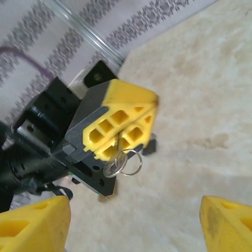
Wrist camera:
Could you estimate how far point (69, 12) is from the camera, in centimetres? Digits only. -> 79.5
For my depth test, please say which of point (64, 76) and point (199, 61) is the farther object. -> point (64, 76)
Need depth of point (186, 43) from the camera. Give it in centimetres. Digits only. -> 54.7
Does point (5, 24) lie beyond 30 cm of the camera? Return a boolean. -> true
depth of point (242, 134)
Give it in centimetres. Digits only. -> 28.6
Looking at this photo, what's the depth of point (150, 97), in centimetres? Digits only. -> 14.9
